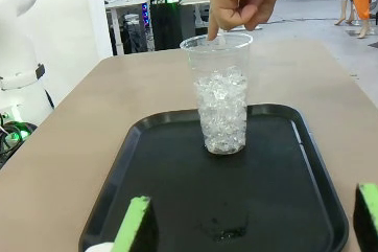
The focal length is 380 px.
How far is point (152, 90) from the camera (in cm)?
73.3
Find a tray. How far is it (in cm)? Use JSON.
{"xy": [310, 237], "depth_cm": 32.0}
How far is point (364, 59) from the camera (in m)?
3.553
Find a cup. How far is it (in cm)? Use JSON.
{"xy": [221, 94], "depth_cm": 43.7}
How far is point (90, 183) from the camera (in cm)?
44.4
